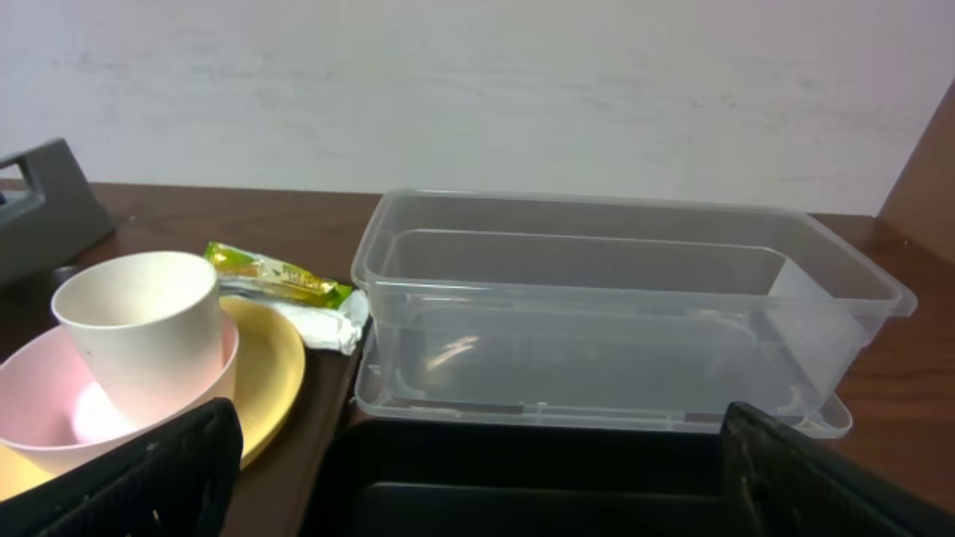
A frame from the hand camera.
Do we move right or left to line up with the yellow plate @ (270, 373)?
Left
Do we move right or left to line up with the white cup @ (135, 358)?
Left
Do we move right or left to line up with the pink bowl @ (64, 425)?
Left
How much does the wrist need to advance for the fingertips to be even with the yellow plate @ (270, 373) (inches)?
7.2 inches
Would moving the gripper 10 inches in its pointing direction leave it still before the pink bowl @ (64, 425)?
Nope
